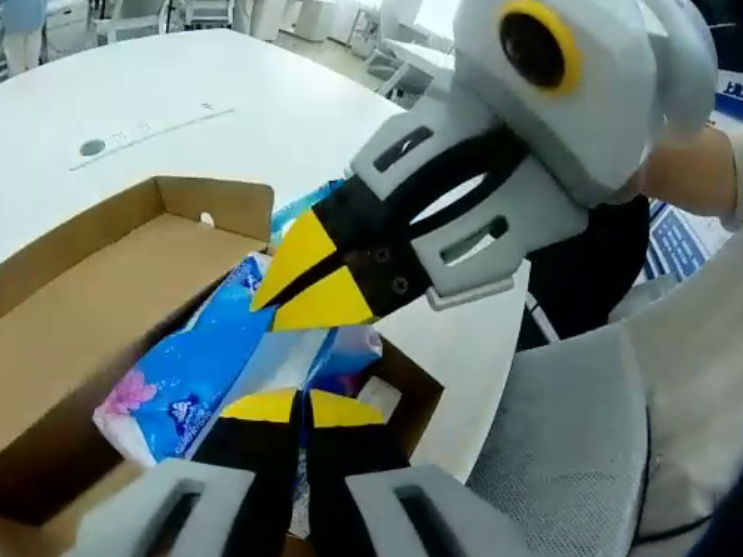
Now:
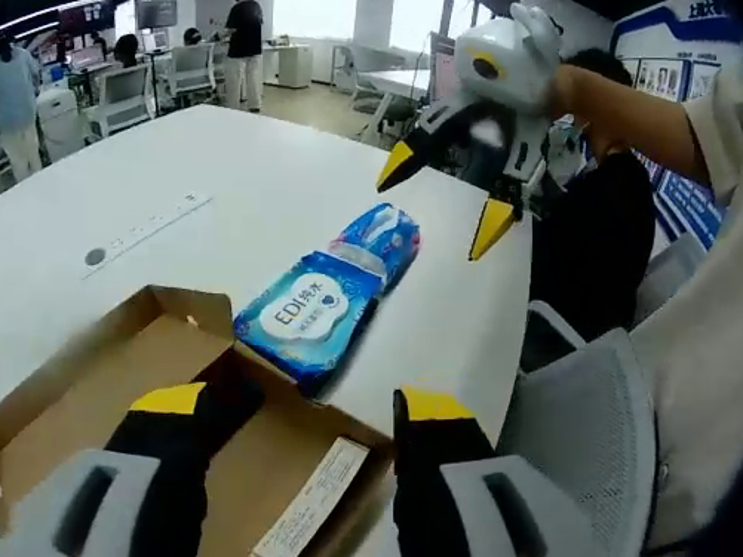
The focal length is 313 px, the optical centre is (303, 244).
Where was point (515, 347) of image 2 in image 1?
[516, 323]
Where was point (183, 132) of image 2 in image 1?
[198, 48]
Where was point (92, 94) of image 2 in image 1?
[105, 9]
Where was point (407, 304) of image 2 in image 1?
hidden
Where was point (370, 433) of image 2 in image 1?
[412, 373]
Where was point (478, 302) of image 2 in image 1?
hidden
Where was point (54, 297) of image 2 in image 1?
[37, 185]
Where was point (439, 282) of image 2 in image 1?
hidden
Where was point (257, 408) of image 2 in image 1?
hidden
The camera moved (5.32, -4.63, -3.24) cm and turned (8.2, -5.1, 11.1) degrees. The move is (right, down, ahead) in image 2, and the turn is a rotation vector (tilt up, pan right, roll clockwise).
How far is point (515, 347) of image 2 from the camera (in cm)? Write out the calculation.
Same point in image 1: (516, 323)
Lens distortion: too large to triangulate
Depth by eye ≈ 33.6 cm
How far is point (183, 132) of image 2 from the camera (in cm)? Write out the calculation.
Same point in image 1: (198, 48)
Lens distortion: too large to triangulate
Depth by eye ≈ 84.2 cm
